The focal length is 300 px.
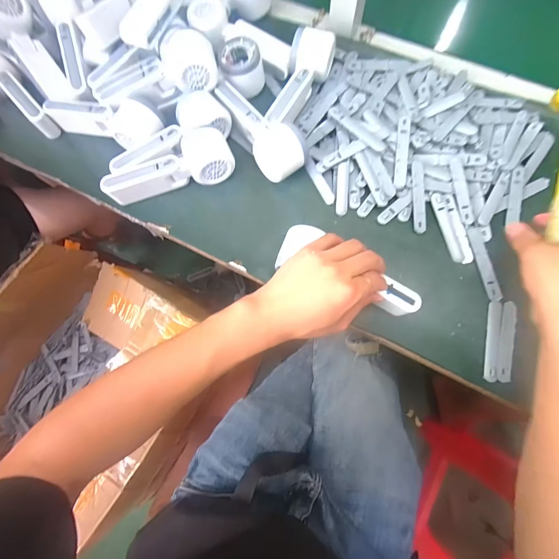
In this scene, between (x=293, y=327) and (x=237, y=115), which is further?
(x=237, y=115)

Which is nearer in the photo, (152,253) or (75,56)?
(75,56)

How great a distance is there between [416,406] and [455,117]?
1.056 metres

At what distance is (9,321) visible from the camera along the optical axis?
0.572 m

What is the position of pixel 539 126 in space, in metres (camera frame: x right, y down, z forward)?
(0.359, -0.210, 0.419)

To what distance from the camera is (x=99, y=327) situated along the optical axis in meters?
0.648

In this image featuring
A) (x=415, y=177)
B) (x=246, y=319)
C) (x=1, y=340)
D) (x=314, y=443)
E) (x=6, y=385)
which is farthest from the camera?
(x=6, y=385)

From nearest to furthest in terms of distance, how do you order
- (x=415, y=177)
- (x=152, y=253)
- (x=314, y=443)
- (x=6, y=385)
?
(x=415, y=177), (x=314, y=443), (x=6, y=385), (x=152, y=253)

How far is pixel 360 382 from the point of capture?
45.1 cm

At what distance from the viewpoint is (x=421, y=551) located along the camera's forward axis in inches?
30.68

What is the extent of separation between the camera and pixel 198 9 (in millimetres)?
440

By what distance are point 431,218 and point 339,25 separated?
329 millimetres

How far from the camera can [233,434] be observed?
44.9cm

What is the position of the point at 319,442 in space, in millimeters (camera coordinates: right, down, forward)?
(58, 239, 447)

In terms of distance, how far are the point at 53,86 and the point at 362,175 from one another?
468mm

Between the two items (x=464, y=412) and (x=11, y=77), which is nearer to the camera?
(x=11, y=77)

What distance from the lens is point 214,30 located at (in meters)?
0.447

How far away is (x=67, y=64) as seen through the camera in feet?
1.424

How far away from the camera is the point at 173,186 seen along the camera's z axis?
0.416 m

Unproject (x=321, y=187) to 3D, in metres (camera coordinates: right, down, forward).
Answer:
(0.057, -0.124, 0.411)

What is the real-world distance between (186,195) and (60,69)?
0.910 feet

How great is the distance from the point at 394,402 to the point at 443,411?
70.2 centimetres

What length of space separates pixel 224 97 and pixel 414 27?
1.040 meters
